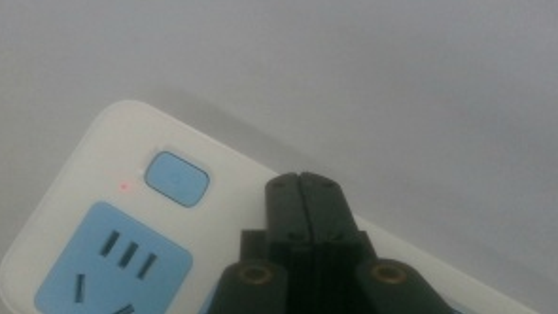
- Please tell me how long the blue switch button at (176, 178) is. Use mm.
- approx. 19 millimetres
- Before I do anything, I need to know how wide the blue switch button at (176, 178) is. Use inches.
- approx. 0.4 inches
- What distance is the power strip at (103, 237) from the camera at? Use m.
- approx. 0.115 metres
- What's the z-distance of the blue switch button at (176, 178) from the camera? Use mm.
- approx. 118 millimetres
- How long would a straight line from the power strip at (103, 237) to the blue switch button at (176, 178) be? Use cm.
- approx. 2.6 centimetres
